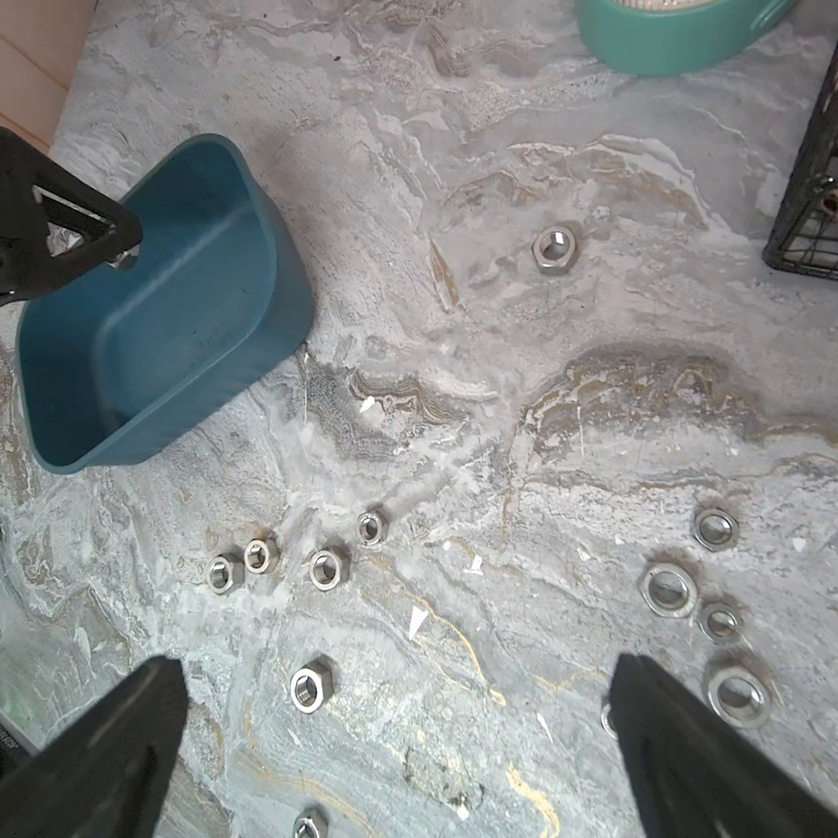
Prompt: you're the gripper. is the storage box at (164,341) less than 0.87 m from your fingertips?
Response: Yep.

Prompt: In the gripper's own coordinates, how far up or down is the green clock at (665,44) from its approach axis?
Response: Up 14.4 cm.

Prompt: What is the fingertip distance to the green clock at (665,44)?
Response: 33.1 cm.

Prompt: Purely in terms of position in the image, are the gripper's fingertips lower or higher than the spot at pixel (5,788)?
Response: Higher.

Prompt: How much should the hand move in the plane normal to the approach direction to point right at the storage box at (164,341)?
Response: Left 21.0 cm, down 4.2 cm.

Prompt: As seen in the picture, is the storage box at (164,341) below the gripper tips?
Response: Nope.

